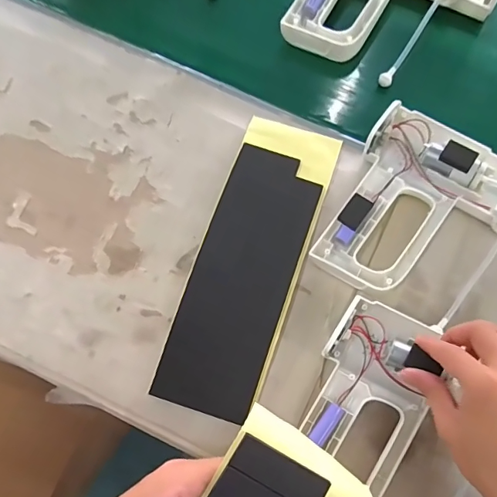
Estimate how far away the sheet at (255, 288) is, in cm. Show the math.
Endpoints: (295, 127), (197, 411)
True span ≈ 28.7 cm
Apparent span = √((295 − 197)² + (411 − 127)²) = 300 px
Focal length ≈ 450 px
Depth = focal length × true span / apparent span = 450 × 28.7 / 300 = 43.0 cm
